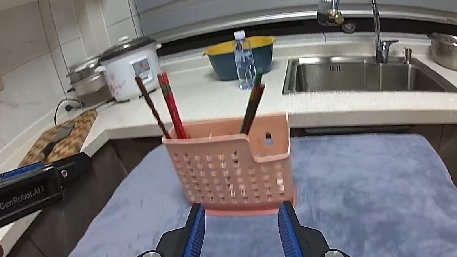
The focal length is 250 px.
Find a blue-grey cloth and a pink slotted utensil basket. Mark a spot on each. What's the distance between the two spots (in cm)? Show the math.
Blue-grey cloth: at (381, 200), depth: about 35.1 cm
Pink slotted utensil basket: at (232, 168), depth: about 36.0 cm
Gap across the image: about 24.3 cm
Depth gap = 36.0 - 35.1 = 0.9 cm
Total distance = sqrt(gap across the image^2 + depth gap^2) = sqrt(24.3^2 + 0.9^2) = 24.3 cm
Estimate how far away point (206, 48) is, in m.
1.192
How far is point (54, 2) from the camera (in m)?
0.849
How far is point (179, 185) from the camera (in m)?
0.509
